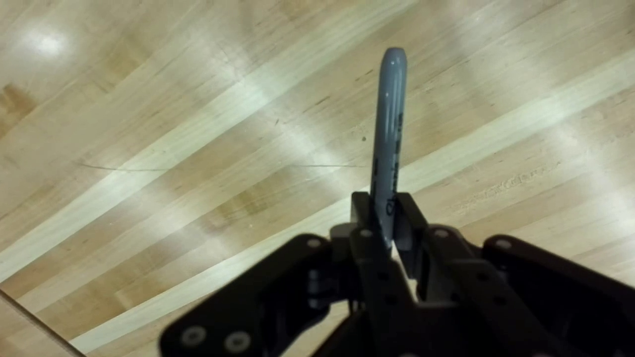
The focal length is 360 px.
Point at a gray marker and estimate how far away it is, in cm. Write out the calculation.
Position in the image: (389, 123)
Endpoints: (374, 146), (400, 148)
Apparent size = √((400 - 374)² + (148 - 146)²) = 26 px
Actual size ≈ 1.1 cm
Depth = focal length · actual size / apparent size = 360 · 1.1 / 26 = 15.2 cm
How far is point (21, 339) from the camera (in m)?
0.429
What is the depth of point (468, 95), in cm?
26.3
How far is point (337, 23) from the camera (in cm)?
24.9
